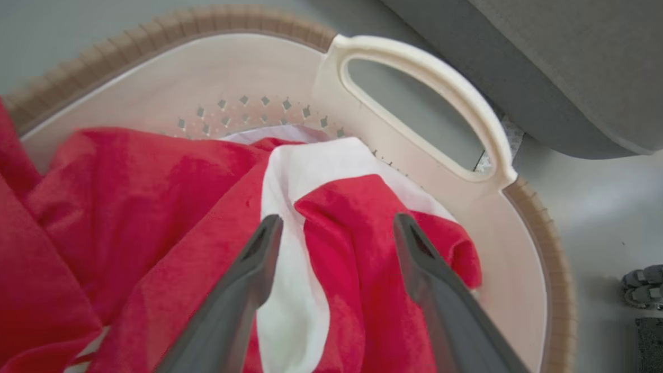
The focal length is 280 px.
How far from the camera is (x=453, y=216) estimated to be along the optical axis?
0.516ft

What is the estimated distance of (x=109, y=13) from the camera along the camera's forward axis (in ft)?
0.937

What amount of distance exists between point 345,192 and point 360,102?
5.0 cm

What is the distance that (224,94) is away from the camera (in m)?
0.163

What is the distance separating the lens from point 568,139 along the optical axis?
0.307 m

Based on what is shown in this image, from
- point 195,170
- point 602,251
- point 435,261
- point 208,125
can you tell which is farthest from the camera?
point 602,251

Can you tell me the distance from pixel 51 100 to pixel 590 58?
0.371 meters

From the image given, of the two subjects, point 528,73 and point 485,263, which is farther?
point 528,73

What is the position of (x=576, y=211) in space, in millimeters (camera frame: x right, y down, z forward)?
(332, 34, 359)

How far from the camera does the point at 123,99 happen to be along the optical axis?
12.5 centimetres

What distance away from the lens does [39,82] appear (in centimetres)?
9.8

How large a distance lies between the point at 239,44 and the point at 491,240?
0.548 feet

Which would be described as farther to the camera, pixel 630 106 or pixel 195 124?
pixel 630 106

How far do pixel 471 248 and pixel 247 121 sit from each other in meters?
0.156

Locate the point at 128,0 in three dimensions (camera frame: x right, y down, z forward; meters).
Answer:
(-0.222, -0.204, 0.297)

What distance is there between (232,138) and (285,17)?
0.083 metres

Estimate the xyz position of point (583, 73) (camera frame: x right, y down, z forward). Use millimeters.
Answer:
(233, -105, 247)

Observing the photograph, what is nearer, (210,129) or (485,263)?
(485,263)

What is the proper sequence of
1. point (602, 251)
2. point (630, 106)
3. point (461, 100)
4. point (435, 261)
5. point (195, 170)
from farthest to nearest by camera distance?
point (602, 251) > point (630, 106) > point (195, 170) > point (461, 100) > point (435, 261)

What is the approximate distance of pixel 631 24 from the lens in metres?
0.206

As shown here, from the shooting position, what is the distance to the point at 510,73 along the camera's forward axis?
0.968ft

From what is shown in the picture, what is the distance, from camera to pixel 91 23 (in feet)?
0.903

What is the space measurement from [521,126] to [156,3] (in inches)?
17.92
